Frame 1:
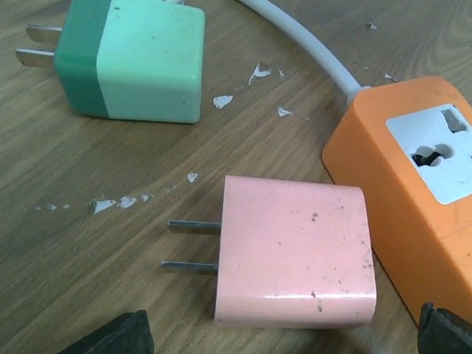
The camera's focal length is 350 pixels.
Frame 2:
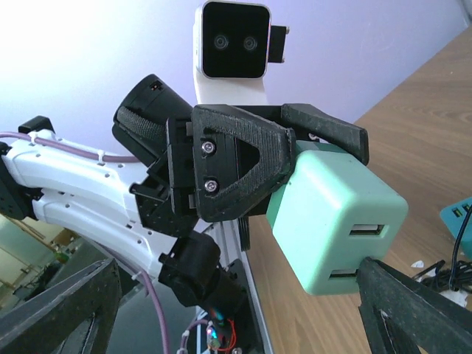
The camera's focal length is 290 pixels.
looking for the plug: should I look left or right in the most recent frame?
right
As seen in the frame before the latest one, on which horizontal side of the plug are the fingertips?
right
